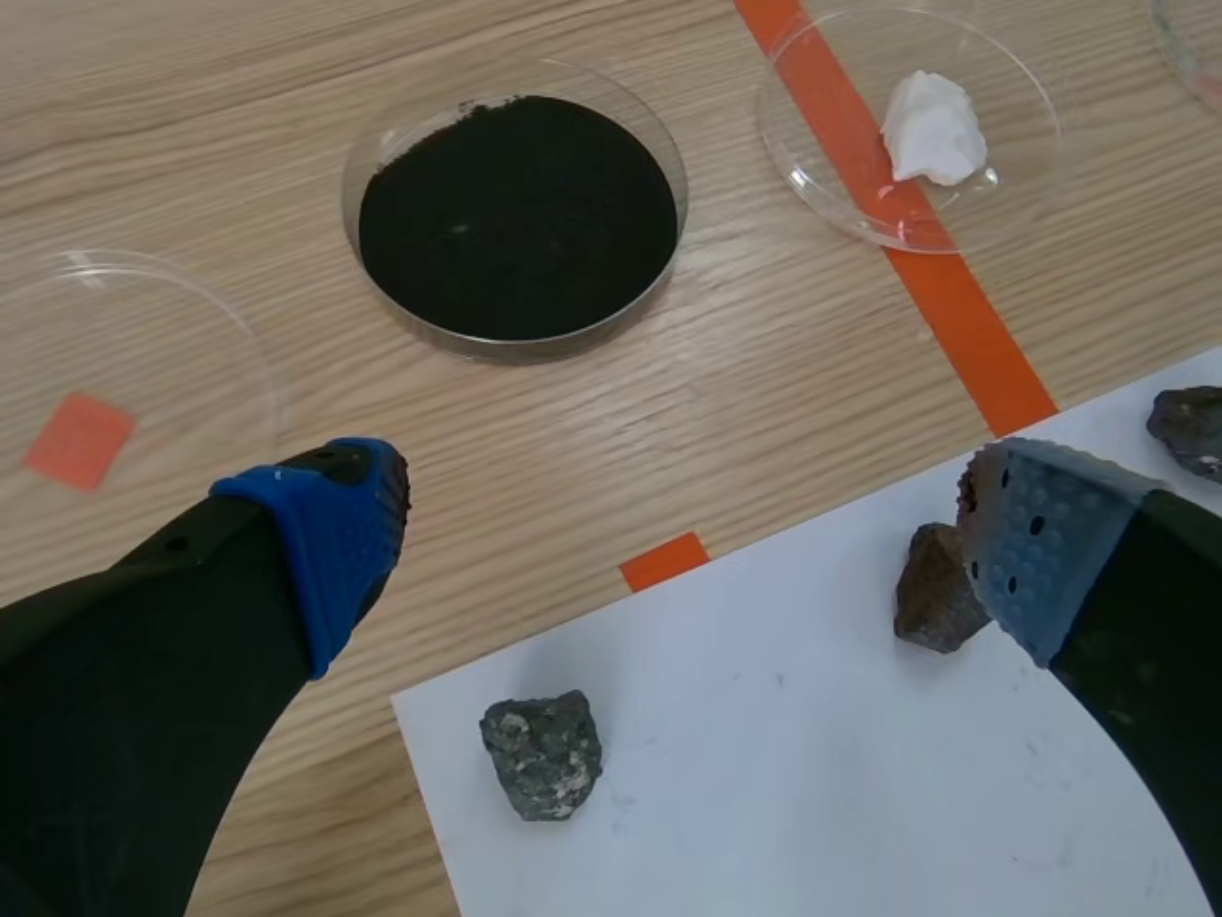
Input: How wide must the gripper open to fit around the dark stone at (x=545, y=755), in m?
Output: 0.02 metres, roughly.
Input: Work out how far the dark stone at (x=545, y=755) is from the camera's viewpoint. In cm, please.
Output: The dark stone at (x=545, y=755) sits about 14 centimetres away.
